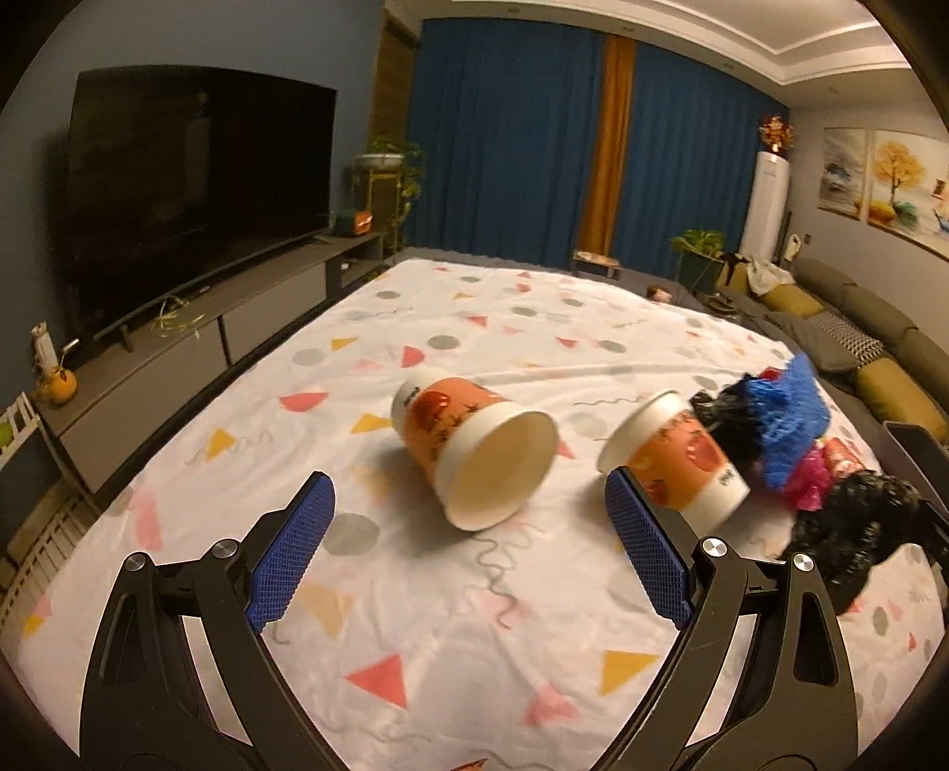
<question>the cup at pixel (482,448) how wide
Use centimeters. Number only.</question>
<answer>6.0</answer>
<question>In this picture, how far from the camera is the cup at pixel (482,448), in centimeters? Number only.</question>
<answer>15.6</answer>
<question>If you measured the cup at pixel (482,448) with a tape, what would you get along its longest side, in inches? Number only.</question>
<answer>3.6</answer>
